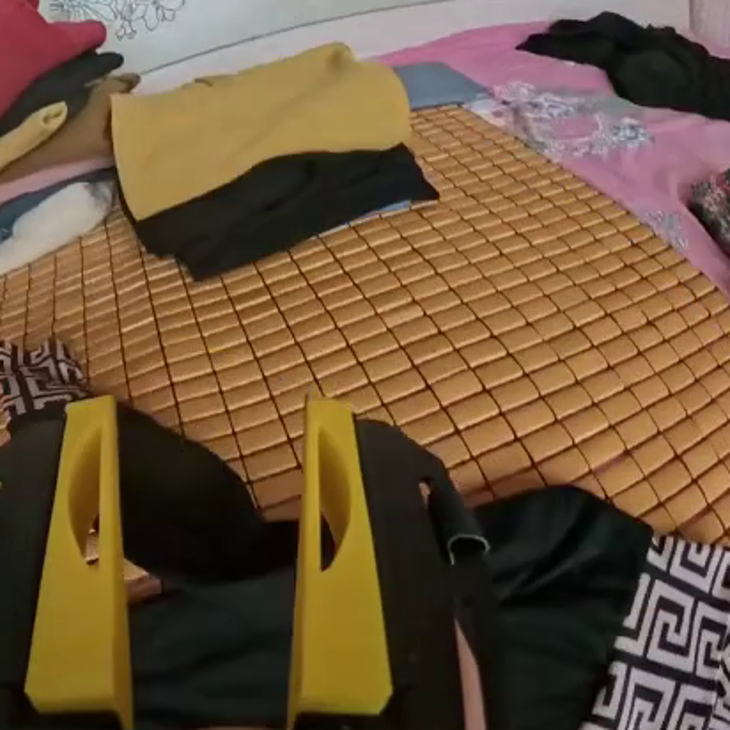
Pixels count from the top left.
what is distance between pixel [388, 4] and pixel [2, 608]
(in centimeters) Just about 106.8 cm.
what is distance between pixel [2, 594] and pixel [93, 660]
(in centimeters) Just about 1.9 cm.
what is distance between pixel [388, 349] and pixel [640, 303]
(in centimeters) Just about 25.3 cm.
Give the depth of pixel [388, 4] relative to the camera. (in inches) Depth: 32.7 in.
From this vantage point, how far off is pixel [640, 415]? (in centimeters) 37.7 cm or so.
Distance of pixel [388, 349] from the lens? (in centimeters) I'd estimate 43.2 cm.
